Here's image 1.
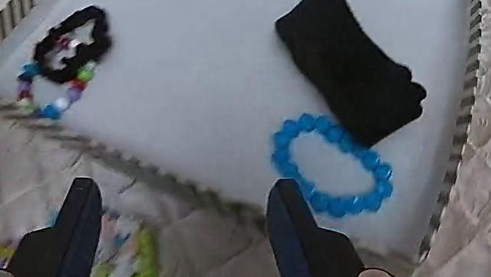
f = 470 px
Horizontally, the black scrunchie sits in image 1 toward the left.
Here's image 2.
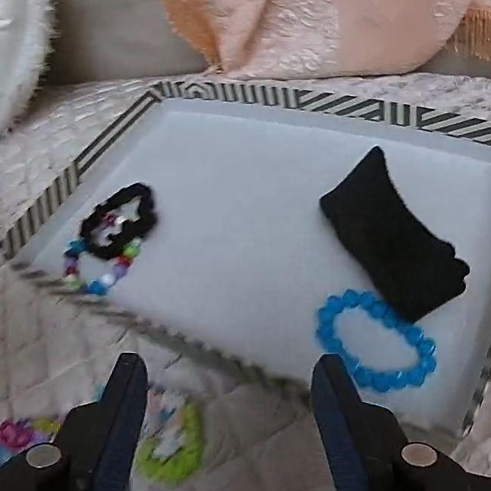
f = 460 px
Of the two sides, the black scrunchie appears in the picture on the left.
